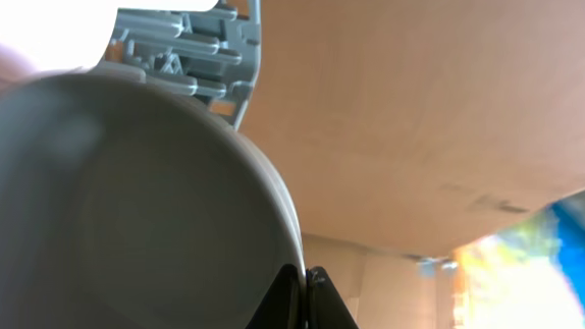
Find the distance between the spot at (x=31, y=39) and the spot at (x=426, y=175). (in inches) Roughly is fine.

About 30 in.

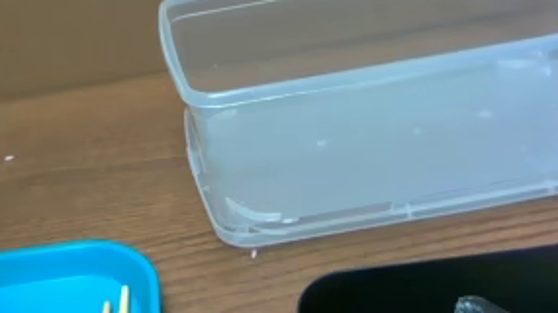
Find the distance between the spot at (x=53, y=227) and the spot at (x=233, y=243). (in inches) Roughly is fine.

About 5 in.

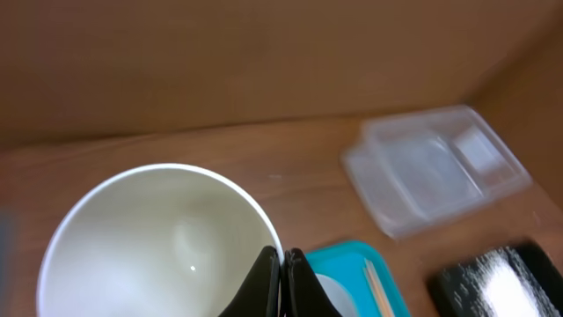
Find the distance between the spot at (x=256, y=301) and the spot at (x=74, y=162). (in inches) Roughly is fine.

About 19 in.

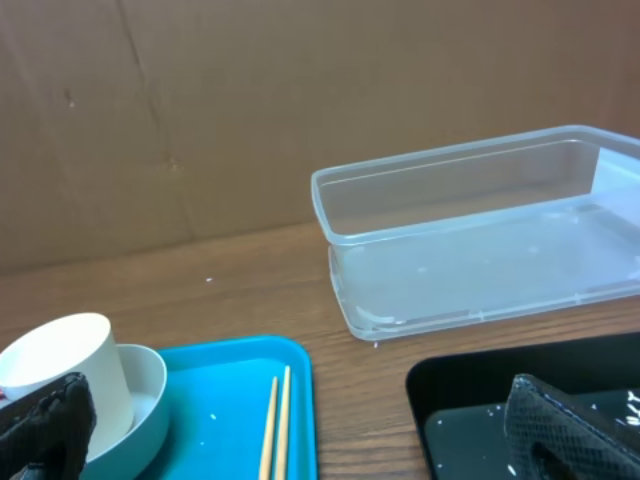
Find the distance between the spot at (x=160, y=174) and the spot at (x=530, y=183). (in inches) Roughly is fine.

About 19 in.

